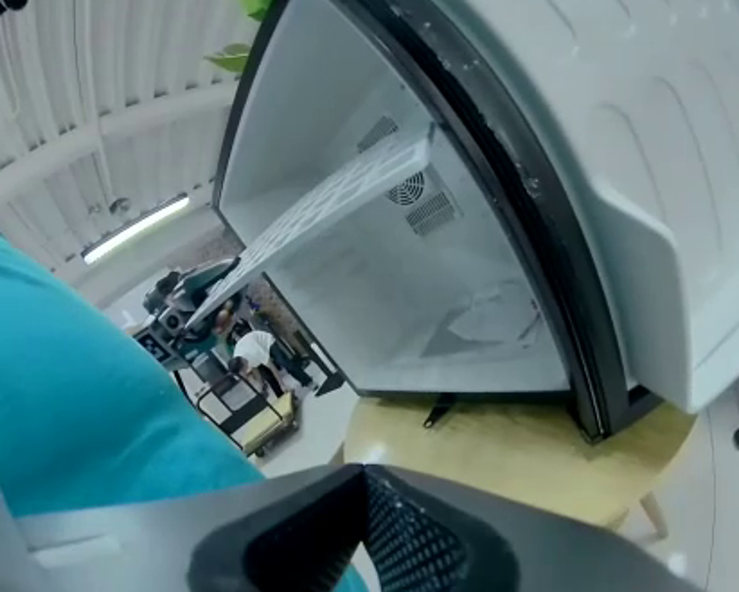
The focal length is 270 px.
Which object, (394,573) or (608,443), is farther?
(608,443)

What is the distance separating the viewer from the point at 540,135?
11.5 centimetres

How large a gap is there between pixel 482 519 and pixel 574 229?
0.459 ft

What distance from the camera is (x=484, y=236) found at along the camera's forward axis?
0.392 meters

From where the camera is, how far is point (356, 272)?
1.744 ft

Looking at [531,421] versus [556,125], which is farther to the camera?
[531,421]

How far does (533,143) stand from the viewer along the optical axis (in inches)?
4.54

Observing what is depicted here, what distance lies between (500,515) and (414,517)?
0.080ft

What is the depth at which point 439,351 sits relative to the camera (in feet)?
1.310

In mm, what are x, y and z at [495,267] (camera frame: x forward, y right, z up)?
(402, 194, 47)

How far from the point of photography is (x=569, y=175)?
11.6 cm

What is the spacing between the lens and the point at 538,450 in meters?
0.208

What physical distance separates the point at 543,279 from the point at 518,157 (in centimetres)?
6.7

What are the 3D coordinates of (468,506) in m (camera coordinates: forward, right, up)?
(0.061, 0.029, -0.059)

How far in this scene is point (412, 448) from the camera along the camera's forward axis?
0.323 m

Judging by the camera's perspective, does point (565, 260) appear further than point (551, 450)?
No

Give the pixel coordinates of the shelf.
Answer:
[337, 209]

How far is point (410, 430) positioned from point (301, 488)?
325 mm

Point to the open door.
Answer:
(657, 144)
